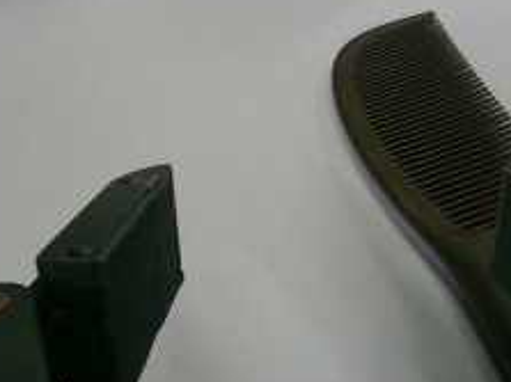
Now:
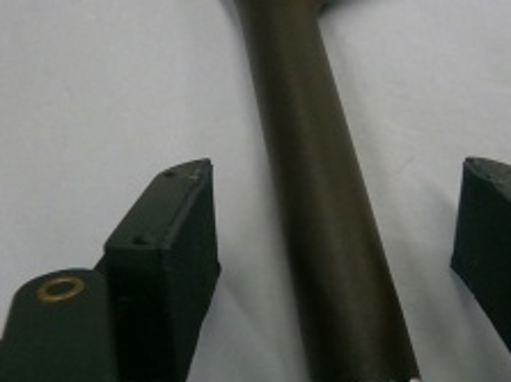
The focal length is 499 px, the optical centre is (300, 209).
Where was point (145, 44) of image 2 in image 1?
[364, 312]
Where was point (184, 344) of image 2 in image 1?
on the gripper
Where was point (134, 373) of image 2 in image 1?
on the gripper
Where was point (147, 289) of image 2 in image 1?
on the gripper
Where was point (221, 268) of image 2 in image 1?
on the gripper
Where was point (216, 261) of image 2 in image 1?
on the gripper
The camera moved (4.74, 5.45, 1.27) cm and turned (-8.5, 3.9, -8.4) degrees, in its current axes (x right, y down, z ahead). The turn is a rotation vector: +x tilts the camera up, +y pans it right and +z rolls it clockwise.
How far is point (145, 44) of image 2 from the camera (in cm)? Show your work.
Match in image 1: (364, 312)
Lens distortion: small
Corrected for the turn = (364, 312) rotated by (8.5, -3.9, 8.4) degrees = (319, 242)
Parallax in y = 242 − 44 = 198 px
Pixels from centre = 242 − 209 = 33 px
Depth = (focal length × move down − pixels from centre × move ahead) ÷ parallax = (499 × 5.45 − 33 × 1.27) ÷ 198 = (2719.55 − 41.91) ÷ 198 = 2677.64 ÷ 198 = 13.5 cm
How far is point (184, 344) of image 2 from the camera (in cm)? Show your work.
Match in image 1: it moves with the camera, so can't triangulate
Depth by eye ≈ 7.6 cm
